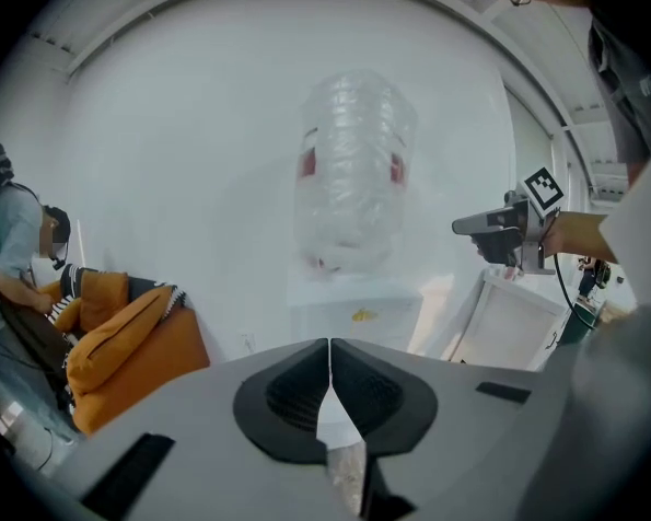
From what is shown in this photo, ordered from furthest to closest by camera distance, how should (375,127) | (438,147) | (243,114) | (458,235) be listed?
(458,235) → (438,147) → (243,114) → (375,127)

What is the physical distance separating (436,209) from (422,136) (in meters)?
0.339

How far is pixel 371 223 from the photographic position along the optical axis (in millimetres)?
315

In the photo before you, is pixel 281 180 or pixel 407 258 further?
pixel 407 258

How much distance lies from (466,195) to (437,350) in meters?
0.988

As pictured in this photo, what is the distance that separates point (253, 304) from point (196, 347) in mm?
471

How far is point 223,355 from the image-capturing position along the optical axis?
0.806m

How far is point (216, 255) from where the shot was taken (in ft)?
2.162

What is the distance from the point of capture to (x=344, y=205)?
30.1 cm

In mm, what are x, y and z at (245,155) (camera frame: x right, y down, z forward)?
(-317, -410, 552)

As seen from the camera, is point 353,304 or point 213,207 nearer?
point 353,304

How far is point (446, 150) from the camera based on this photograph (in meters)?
0.574

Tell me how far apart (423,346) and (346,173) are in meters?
1.097

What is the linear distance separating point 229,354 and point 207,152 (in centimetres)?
101.9

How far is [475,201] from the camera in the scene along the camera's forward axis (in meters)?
0.645

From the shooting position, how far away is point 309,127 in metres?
0.292

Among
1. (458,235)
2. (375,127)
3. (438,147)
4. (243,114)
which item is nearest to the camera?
(375,127)

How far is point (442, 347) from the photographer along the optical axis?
0.908 m

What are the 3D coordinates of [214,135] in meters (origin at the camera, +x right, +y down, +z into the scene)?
(-0.462, -0.516, 0.513)

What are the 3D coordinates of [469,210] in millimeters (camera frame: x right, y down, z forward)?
(735, -254, 655)

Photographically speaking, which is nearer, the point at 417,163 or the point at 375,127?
the point at 375,127

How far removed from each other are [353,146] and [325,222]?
6.21 inches

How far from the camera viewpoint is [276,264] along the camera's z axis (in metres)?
0.681
